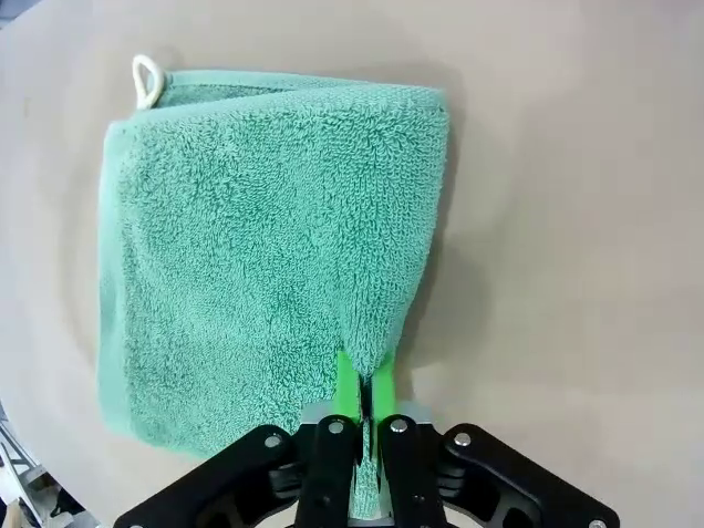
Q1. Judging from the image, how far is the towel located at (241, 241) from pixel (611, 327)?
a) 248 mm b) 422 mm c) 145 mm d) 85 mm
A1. c

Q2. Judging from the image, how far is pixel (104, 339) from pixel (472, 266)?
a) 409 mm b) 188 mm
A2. b

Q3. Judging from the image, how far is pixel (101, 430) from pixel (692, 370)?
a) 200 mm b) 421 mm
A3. b

